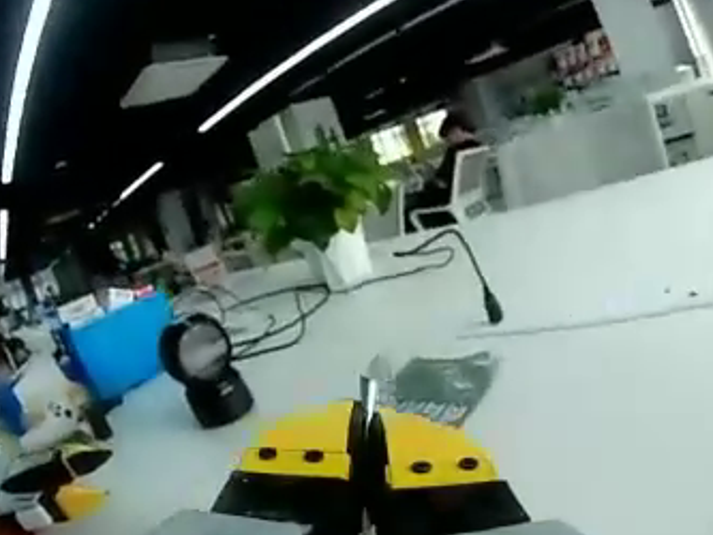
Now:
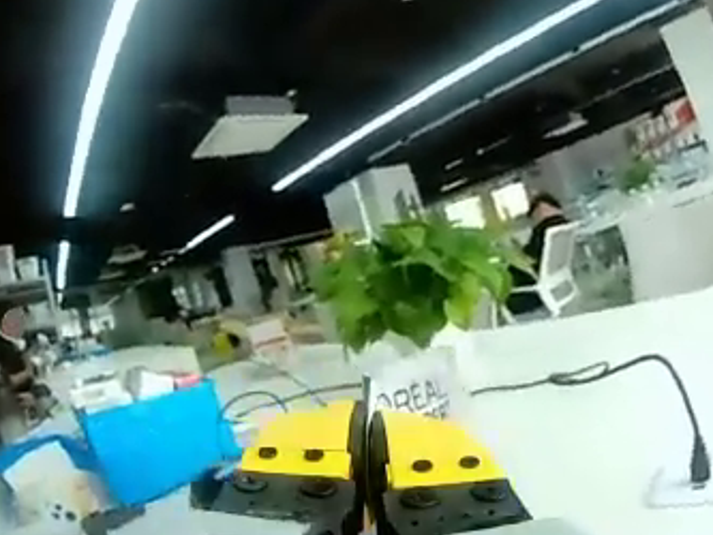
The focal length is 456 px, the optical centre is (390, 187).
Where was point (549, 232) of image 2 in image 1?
[459, 155]
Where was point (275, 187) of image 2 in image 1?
[200, 128]
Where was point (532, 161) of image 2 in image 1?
[453, 88]
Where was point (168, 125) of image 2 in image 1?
[96, 79]
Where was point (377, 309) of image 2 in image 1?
[286, 224]
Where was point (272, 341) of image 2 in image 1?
[207, 266]
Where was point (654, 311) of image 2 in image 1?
[516, 217]
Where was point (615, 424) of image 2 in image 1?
[455, 294]
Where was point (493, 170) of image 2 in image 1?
[416, 98]
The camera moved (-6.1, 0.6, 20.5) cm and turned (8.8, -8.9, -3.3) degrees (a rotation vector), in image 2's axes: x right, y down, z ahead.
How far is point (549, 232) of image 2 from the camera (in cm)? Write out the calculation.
Match in image 1: (459, 155)
Lens distortion: too large to triangulate
Depth ≈ 256.1 cm
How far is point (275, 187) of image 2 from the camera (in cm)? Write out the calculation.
Match in image 1: (200, 128)
Lens distortion: too large to triangulate
Depth ≈ 566.2 cm
